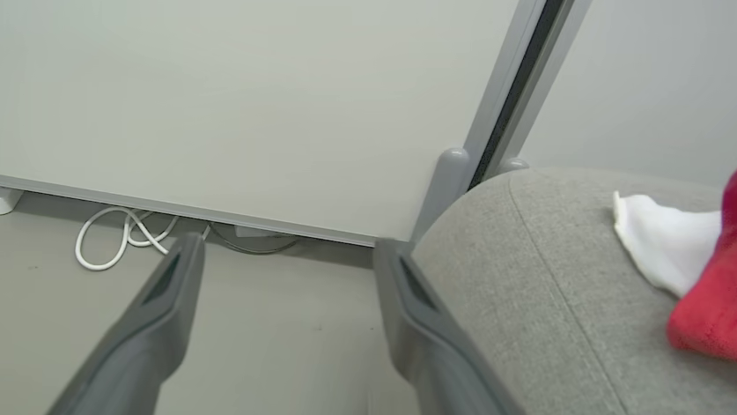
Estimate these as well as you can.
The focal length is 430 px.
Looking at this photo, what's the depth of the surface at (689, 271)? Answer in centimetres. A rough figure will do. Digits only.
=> 21
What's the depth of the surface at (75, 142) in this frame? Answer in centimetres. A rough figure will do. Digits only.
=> 56
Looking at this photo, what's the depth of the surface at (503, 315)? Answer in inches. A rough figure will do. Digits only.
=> 9
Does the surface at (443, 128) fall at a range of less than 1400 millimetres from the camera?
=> yes
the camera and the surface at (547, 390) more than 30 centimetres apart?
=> no
